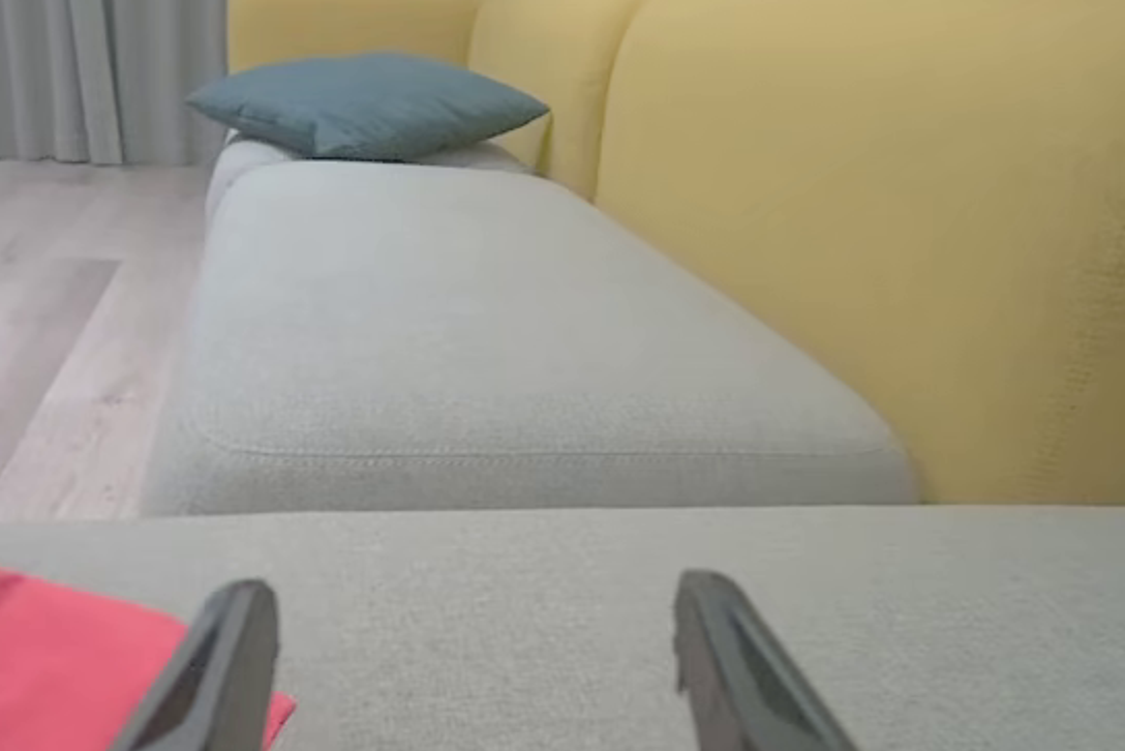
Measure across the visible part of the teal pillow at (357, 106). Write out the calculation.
Actual span ≈ 64.9 cm
Endpoints: (191, 106), (546, 106)
Apparent span = 546 − 191 = 355 px
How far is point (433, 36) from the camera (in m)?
2.686
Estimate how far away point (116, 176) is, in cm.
328.5
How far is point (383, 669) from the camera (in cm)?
36.9
